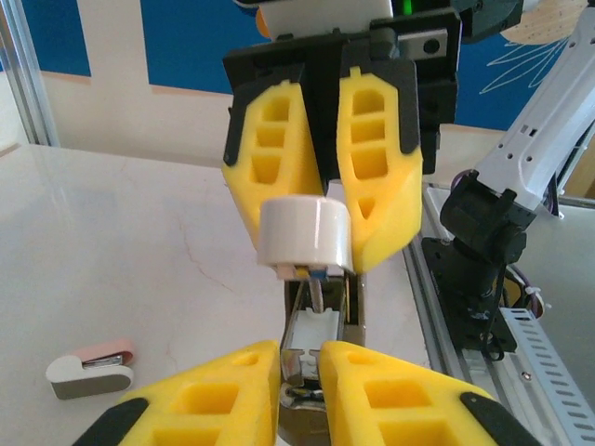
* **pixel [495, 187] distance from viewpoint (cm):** 38.5
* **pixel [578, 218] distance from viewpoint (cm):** 68.6
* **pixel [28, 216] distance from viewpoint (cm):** 51.7
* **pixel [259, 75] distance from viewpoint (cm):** 15.1
